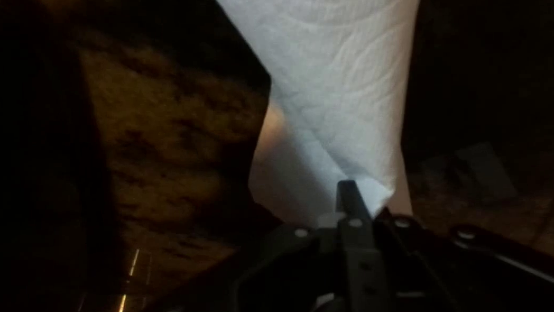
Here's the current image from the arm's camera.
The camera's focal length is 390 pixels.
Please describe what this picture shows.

A black gripper is at a white, textured sheet resembling a paper napkin, above a dark, brown mottled surface.

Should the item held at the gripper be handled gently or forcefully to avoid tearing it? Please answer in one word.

Gently

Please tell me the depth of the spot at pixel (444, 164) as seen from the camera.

272 mm

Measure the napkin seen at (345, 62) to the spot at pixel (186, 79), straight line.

88 mm

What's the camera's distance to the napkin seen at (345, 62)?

152 mm

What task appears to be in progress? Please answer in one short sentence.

The gripper appears to be handling a white paper-like sheet.

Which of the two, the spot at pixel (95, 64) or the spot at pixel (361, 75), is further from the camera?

the spot at pixel (95, 64)

